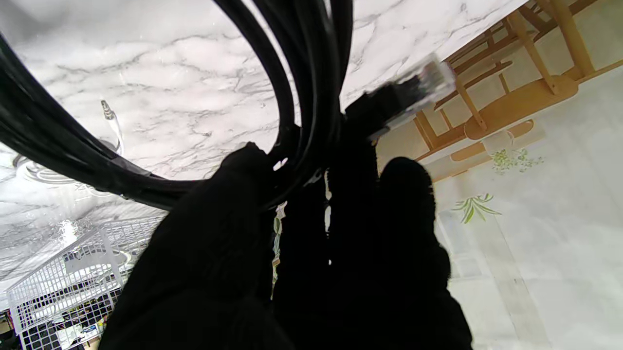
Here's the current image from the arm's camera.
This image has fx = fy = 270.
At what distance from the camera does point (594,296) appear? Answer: 16.6 in
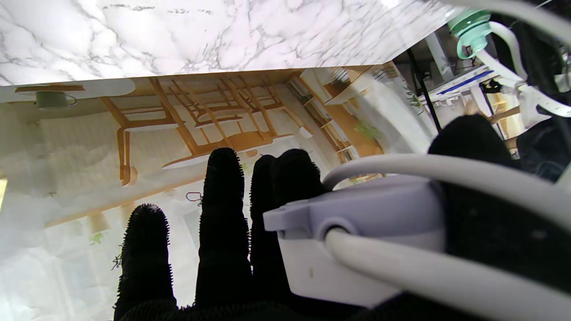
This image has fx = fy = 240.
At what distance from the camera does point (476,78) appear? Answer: 76.1 in
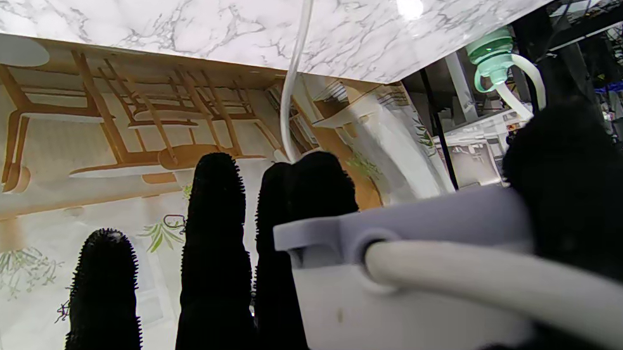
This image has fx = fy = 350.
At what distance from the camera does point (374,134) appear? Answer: 51.0 in
